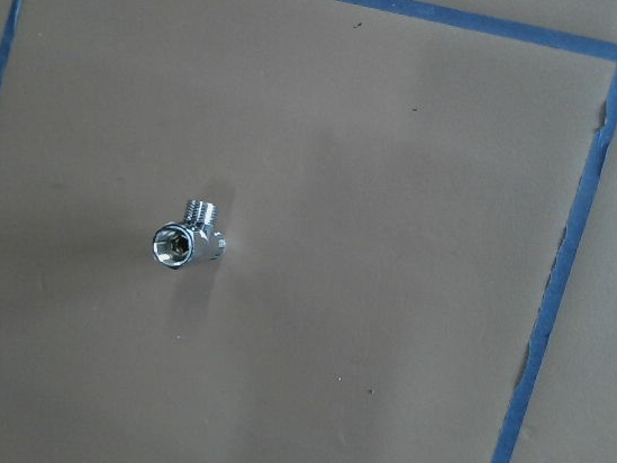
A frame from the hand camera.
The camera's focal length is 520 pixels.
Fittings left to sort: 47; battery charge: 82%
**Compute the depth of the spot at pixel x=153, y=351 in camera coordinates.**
13.7in or so.

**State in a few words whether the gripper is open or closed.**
Can't tell, no gripper visible

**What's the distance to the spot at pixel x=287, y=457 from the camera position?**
Depth: 13.0in.

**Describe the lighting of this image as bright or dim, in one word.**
Dim

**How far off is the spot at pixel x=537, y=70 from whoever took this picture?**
About 12.0in from the camera.

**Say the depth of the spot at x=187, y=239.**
Maybe 11.9in.

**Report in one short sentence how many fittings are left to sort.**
There are 47 fittings left to sort.

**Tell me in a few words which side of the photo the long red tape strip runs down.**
Right side, but it's blue

